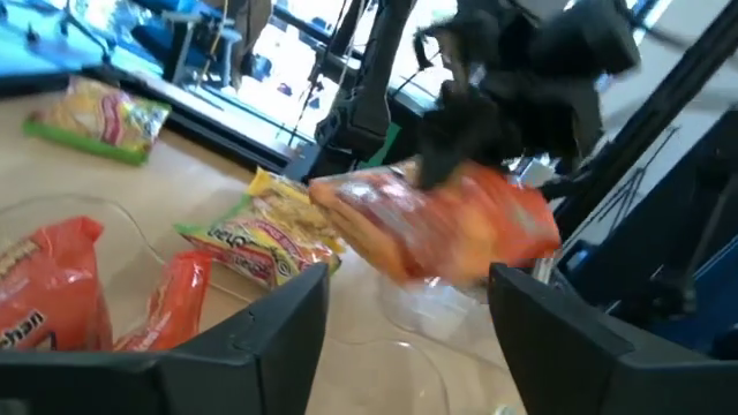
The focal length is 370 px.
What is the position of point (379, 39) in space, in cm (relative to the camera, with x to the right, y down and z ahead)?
(1.1, -24.6, 53.2)

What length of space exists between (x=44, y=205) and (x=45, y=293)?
21.9 centimetres

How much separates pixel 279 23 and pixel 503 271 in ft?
10.698

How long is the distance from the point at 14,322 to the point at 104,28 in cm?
361.7

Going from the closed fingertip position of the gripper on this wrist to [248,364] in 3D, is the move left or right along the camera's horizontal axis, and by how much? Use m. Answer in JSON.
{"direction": "left", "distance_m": 0.029}

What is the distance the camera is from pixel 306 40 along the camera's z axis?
2973mm

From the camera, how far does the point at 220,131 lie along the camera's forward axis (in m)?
0.597

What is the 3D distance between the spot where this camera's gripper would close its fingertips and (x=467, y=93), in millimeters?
197

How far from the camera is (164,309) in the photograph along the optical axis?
0.183m

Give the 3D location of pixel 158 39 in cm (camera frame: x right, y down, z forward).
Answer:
(-121.6, -97.6, 210.0)

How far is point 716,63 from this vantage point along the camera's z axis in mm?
476

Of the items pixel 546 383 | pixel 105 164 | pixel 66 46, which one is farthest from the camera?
pixel 66 46

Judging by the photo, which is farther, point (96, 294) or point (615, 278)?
point (615, 278)

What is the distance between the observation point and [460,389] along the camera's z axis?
399 millimetres

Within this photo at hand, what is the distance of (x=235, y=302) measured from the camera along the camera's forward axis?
0.347 meters

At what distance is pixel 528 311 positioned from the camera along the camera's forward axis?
8.2 centimetres

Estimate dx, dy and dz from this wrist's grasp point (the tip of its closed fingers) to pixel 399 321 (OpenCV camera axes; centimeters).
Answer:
(2.2, 11.2, 33.7)

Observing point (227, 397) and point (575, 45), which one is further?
point (575, 45)

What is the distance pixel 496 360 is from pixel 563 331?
0.458 m

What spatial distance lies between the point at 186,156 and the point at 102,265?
0.240 metres

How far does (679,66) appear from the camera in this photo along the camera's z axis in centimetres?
48.9

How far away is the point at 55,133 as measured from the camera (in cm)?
39.5

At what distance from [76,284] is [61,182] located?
247mm

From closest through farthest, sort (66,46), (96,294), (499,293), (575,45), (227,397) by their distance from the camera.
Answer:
(227,397) → (499,293) → (96,294) → (575,45) → (66,46)

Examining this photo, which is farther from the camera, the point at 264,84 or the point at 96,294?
the point at 264,84

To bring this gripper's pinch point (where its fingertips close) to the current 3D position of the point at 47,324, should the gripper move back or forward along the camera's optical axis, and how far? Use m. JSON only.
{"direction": "forward", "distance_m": 0.053}

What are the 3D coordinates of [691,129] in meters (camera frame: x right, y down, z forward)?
(2.251, -0.577, 2.604)
